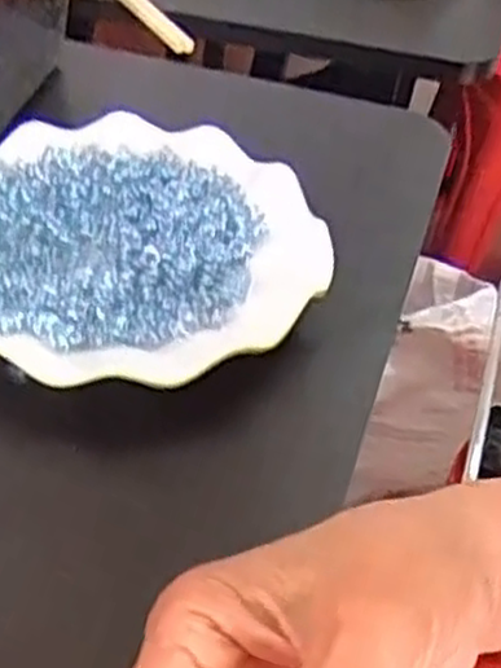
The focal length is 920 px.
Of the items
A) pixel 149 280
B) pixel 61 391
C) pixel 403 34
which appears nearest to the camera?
pixel 61 391

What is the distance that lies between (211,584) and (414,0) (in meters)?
0.579

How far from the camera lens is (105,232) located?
448 mm

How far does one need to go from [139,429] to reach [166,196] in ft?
0.437

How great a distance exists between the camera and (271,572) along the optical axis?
22.6 centimetres

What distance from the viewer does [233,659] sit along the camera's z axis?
0.216m

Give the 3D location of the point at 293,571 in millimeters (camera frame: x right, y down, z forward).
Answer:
(11, 59, 225)

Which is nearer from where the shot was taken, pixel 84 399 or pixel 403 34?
pixel 84 399

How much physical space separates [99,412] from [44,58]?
11.31 inches

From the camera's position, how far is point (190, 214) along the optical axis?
1.443 feet

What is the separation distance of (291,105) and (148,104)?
9.7cm

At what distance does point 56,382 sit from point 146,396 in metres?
0.037

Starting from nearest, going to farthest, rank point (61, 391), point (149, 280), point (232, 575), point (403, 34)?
point (232, 575) → point (61, 391) → point (149, 280) → point (403, 34)

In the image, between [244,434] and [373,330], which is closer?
[244,434]

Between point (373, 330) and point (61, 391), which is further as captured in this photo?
point (373, 330)

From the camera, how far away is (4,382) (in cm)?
36.6

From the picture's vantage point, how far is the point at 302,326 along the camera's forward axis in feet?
1.340

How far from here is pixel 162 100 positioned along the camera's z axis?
59.8 cm

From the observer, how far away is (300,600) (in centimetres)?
22.1

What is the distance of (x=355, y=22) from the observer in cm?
74.1

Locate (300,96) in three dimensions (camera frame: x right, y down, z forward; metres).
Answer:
(0.028, -0.136, 0.571)

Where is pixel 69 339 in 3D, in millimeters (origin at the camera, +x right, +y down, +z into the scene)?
(-76, 2, 383)

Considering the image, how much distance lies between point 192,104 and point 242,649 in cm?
43.4
